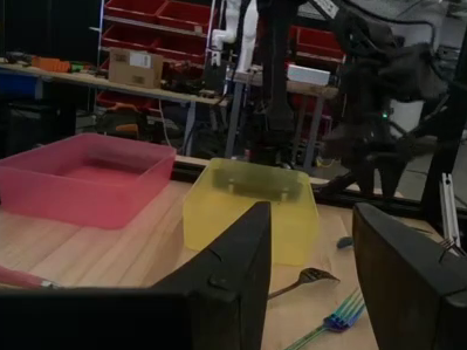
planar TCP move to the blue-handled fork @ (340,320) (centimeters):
4.7 right, 25.1 down
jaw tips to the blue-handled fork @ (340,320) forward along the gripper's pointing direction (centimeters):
23.0
